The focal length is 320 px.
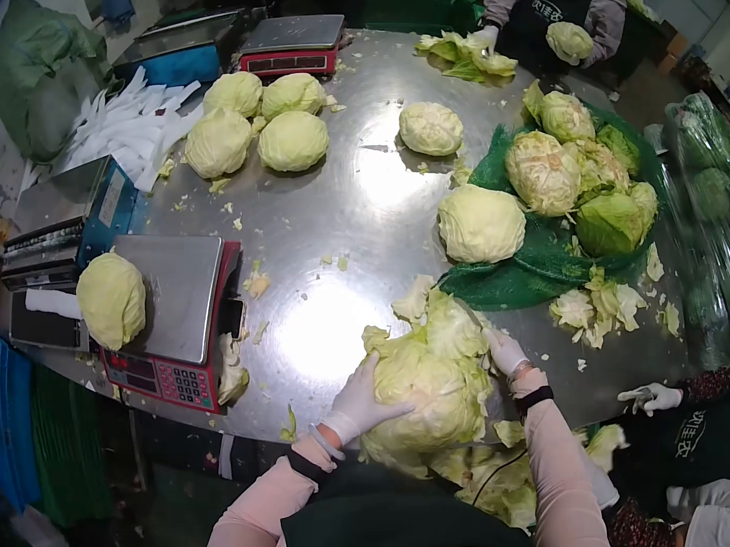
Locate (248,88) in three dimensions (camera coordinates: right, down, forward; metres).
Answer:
(-0.317, -0.473, 0.674)

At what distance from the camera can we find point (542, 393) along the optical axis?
16.15 inches

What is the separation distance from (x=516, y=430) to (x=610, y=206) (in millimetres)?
531

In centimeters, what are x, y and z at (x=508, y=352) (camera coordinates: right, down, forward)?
(24.2, 13.8, 48.7)

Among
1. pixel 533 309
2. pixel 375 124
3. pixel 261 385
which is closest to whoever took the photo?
pixel 261 385

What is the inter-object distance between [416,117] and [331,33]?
434mm

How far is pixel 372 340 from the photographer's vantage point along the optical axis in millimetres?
541

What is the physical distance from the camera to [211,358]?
18.22 inches

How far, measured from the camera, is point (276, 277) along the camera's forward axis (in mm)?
596

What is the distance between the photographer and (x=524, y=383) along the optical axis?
1.405 feet

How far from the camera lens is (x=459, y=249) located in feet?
1.86

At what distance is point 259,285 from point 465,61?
2.981 feet

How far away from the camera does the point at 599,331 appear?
57.6 centimetres

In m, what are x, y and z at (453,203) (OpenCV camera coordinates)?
(0.169, -0.134, 0.579)

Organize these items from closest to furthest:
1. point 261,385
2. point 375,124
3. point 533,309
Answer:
point 261,385, point 533,309, point 375,124

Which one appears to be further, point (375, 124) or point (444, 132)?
point (375, 124)

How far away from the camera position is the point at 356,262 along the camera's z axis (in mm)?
613

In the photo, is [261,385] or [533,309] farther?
[533,309]

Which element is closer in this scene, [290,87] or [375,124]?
[290,87]

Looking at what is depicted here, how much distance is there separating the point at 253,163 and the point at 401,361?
0.56m

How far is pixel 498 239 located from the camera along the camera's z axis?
547 mm

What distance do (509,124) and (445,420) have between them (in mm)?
798

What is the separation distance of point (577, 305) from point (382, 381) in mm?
479
